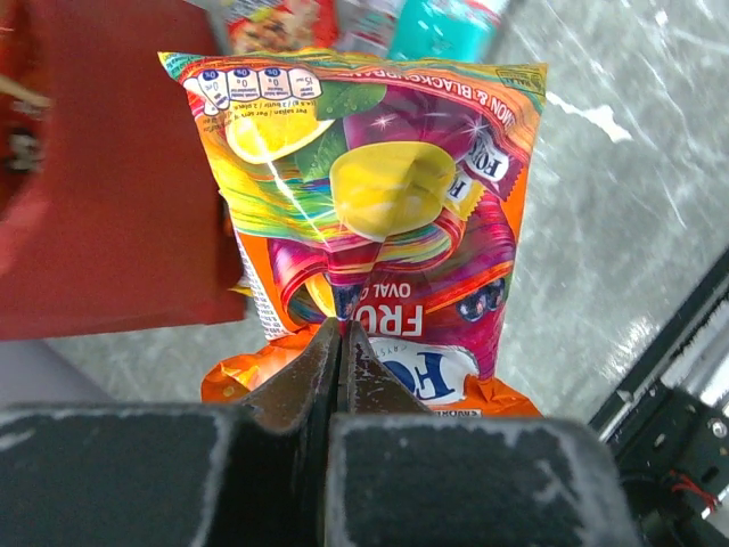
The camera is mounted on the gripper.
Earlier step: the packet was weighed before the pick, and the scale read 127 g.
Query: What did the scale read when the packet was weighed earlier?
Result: The scale read 127 g.
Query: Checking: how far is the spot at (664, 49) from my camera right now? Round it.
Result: 34 cm
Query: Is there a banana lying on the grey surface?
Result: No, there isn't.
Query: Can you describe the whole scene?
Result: A colourful sweet packet with pictures of lemons and dark berries lies upside down in front of the dark gripper jaws. A red, box-like object is on the left, with other packaging at the top. The surface beneath is grey, scuffed and marked with white.
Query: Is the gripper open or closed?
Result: Mostly closed.
